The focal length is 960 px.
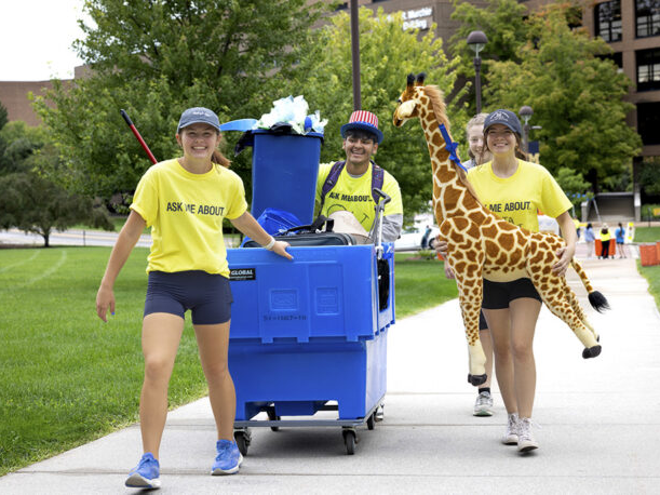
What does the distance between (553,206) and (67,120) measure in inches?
711

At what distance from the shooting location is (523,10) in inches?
2899

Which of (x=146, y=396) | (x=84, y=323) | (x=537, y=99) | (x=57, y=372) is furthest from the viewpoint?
(x=537, y=99)

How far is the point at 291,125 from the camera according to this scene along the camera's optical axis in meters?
6.00

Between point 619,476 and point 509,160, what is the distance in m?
1.90

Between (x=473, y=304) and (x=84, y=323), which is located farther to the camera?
(x=84, y=323)

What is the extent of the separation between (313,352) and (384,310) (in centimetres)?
65

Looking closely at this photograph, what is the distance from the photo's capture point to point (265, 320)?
17.9ft

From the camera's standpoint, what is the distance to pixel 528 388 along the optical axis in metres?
5.63

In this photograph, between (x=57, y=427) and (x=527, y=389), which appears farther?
(x=57, y=427)

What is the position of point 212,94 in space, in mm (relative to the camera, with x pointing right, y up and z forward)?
(-2458, 3191, 20017)

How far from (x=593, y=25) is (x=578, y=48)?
10601mm

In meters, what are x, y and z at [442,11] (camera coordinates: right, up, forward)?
(9.01, 18.93, 77.12)

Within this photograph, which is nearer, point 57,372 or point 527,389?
point 527,389

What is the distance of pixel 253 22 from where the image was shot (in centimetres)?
2095

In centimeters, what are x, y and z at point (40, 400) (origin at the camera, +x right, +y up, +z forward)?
(-236, -125, 781)

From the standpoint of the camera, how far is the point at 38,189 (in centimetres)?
6593

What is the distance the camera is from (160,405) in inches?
192

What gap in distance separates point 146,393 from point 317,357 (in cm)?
112

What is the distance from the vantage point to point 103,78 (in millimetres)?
21670

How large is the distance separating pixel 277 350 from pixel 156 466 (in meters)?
1.09

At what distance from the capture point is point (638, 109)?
74.4 meters

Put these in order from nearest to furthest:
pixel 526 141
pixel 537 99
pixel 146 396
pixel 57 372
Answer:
pixel 146 396 < pixel 57 372 < pixel 526 141 < pixel 537 99
